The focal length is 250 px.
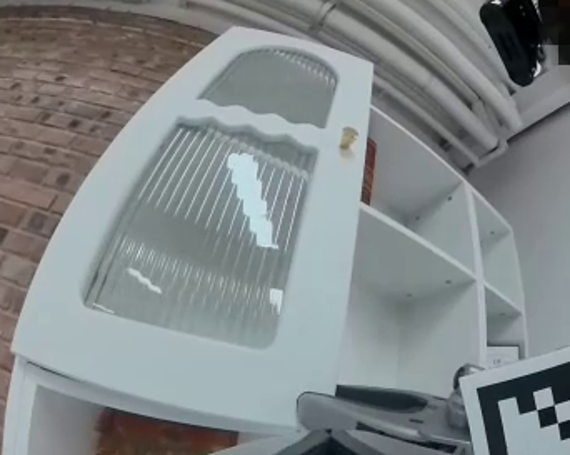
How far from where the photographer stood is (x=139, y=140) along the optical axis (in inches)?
11.76

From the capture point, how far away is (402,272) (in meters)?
0.52

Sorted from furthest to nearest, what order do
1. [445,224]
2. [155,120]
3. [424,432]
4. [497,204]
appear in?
[497,204] → [445,224] → [155,120] → [424,432]

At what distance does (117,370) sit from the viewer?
16.9 cm

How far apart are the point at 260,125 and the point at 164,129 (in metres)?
0.12

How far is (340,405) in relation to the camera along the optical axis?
0.412 feet

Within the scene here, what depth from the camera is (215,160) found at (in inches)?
11.29

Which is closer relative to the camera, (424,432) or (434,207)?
(424,432)

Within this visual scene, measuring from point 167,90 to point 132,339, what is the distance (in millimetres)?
330

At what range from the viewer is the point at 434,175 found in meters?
0.65

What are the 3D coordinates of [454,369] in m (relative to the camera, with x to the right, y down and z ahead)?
(0.361, 0.285, 0.402)

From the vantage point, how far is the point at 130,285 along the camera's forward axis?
208mm

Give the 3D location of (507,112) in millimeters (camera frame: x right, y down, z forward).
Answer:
(947, -597, 896)

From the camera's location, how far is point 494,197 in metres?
1.15

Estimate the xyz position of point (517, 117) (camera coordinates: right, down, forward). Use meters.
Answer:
(1.025, -0.601, 0.906)

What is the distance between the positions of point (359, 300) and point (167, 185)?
0.50 meters

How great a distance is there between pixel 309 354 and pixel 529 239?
1269mm

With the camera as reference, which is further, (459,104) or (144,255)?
(459,104)

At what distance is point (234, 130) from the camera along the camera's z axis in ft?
1.04

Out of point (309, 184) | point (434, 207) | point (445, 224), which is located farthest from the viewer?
point (434, 207)

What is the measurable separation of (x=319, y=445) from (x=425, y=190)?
0.77m

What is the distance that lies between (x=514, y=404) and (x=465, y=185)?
0.73 meters

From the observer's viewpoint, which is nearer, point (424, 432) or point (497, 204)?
point (424, 432)
